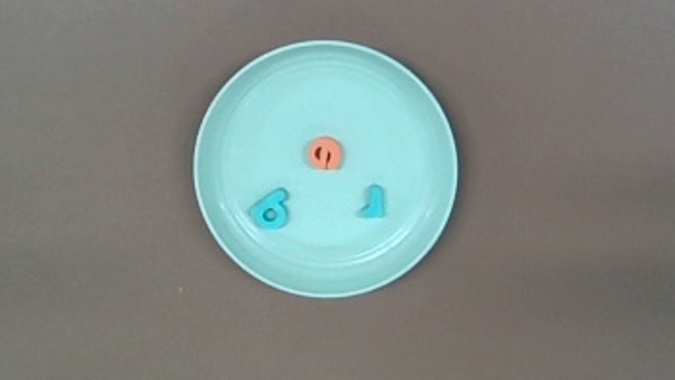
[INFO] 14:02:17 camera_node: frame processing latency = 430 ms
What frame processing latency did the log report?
The log reported a frame processing latency of 430 ms.
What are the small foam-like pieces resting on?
They are resting on a plate.
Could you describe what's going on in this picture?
A light turquoise plate sits on a plain grey-brown surface, seen from above. On it are three small pieces that look like letters or numbers, two of them blue and one orange.
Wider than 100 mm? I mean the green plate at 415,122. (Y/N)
Y
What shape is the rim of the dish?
The rim is round, like a circle.
